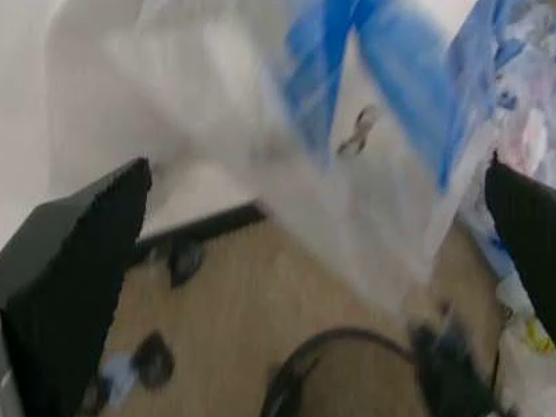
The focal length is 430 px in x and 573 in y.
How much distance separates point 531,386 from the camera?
2.547 feet

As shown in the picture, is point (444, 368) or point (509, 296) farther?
point (509, 296)

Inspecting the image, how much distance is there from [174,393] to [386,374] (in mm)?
361

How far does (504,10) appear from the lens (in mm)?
978

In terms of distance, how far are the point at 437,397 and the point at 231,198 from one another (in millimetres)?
510

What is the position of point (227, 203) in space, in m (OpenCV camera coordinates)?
(-0.079, -0.007, 0.693)

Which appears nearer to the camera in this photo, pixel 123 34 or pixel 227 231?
pixel 123 34

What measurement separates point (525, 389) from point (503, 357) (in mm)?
52

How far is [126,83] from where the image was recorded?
376 mm

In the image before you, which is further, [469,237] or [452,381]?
[469,237]

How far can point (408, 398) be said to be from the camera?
29.23 inches

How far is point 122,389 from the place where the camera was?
57.8 cm

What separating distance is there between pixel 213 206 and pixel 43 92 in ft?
1.04

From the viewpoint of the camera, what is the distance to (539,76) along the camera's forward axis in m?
0.98

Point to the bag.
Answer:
[309,52]

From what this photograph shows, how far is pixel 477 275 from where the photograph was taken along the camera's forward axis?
0.91 m

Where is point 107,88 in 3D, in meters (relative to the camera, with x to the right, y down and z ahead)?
(-0.149, -0.079, 0.374)

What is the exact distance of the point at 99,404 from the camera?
1.840ft
